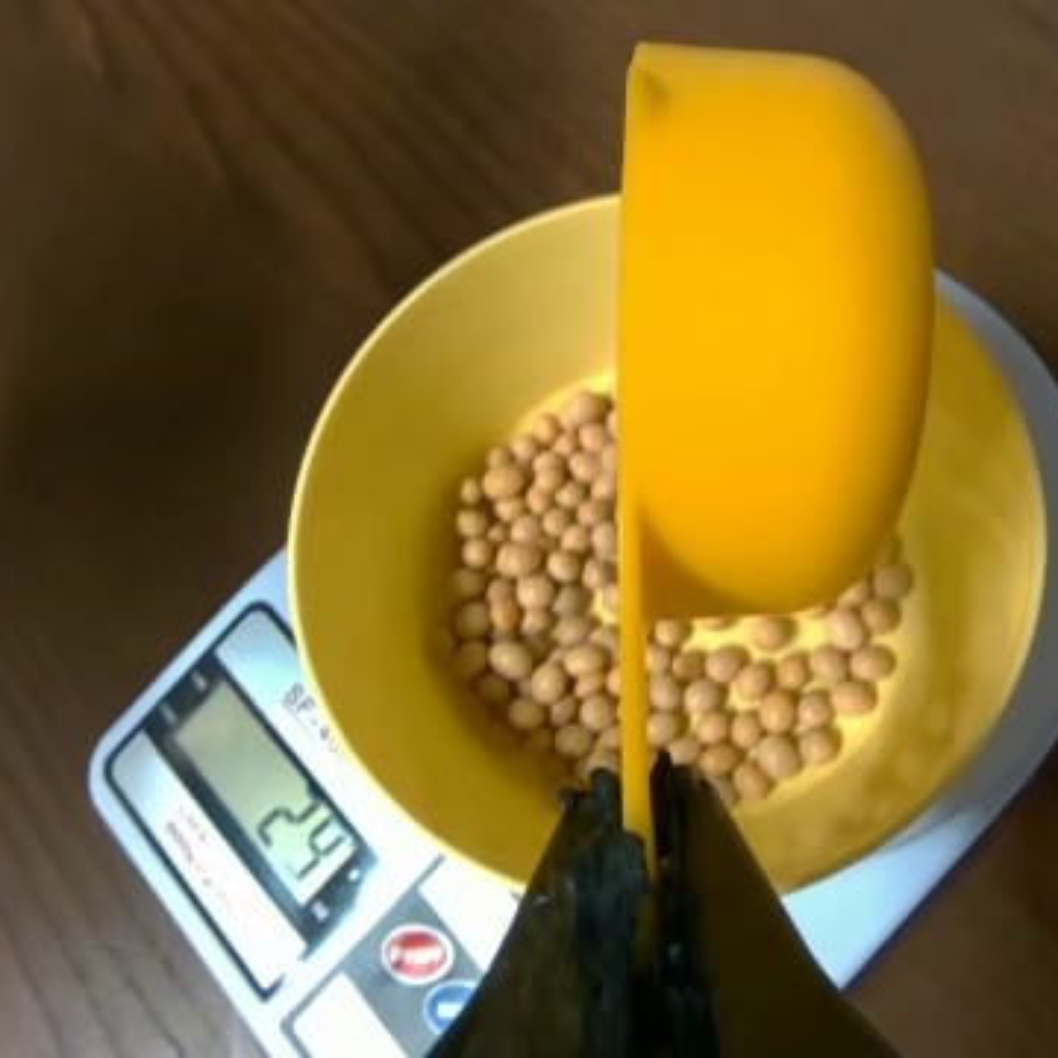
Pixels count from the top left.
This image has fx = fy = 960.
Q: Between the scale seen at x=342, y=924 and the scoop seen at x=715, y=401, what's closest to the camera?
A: scoop
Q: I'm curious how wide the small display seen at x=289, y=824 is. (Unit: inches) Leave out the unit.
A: 0.7
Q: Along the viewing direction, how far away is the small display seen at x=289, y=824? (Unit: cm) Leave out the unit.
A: 20.6
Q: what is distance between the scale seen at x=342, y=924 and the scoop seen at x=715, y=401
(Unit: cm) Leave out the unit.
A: 15.6
